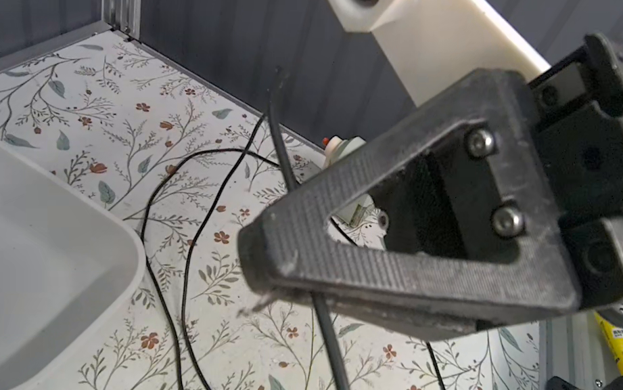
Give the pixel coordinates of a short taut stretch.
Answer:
[334,357]

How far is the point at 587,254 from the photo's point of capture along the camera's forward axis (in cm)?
11.2

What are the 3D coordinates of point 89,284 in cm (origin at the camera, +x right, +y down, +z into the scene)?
(-19.2, 7.3, 41.8)

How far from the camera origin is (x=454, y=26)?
0.152m

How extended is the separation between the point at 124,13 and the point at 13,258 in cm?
44.8

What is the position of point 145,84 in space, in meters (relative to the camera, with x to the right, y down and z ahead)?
(-0.218, -0.138, 0.634)

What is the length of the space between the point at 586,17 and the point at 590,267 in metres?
0.485

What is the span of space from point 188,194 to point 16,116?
198 mm

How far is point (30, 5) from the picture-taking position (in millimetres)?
614

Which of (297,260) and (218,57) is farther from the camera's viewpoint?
(218,57)

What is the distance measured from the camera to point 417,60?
0.543 ft

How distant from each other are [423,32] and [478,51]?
21mm

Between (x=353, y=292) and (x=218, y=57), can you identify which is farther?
(x=218, y=57)

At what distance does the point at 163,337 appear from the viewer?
0.408m

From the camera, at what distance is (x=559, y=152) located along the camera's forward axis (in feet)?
0.405

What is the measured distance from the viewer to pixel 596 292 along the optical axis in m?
0.110

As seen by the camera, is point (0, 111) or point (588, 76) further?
point (0, 111)

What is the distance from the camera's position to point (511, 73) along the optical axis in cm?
12.8
